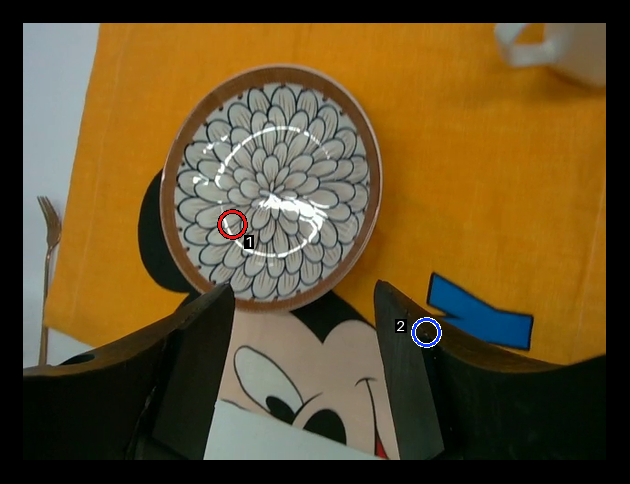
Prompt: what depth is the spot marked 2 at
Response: about 9.2cm

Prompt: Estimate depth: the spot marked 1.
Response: about 33.3cm

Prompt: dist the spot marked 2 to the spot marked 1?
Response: about 26.7cm

